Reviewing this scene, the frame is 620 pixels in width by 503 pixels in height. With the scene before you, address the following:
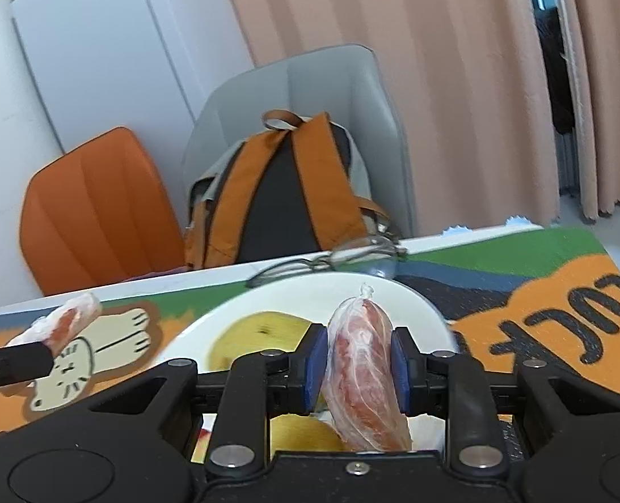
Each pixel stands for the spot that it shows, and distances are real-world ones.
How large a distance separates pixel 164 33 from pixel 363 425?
1.050m

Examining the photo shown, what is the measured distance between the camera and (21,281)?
3.161 feet

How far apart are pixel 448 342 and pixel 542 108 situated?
4.342 ft

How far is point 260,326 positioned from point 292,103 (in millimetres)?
612

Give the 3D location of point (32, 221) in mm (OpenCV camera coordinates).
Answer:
(-769, -72, 981)

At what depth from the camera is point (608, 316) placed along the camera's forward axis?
216mm

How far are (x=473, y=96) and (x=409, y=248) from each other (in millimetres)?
1096

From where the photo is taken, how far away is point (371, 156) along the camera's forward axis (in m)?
0.626

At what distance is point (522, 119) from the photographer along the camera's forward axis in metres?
1.236

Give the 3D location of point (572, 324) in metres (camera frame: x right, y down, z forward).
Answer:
(0.162, 0.048, 0.225)

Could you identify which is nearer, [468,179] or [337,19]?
[337,19]

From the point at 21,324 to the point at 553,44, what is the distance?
5.363 ft

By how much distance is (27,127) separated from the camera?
40.15 inches

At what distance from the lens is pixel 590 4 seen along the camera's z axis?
0.932 metres

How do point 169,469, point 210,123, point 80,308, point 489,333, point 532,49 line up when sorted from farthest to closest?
point 532,49, point 210,123, point 489,333, point 80,308, point 169,469

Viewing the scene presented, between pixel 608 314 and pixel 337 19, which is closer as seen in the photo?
pixel 608 314

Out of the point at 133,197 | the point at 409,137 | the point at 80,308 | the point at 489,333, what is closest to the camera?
the point at 80,308

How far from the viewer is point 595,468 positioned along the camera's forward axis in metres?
0.045

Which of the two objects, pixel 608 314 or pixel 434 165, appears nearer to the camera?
pixel 608 314

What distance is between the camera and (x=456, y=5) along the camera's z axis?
3.560 ft

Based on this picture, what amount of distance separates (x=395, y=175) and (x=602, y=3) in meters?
1.070

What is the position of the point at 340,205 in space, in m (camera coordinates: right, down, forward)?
(0.042, -0.064, 0.594)

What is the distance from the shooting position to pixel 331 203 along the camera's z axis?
0.598m
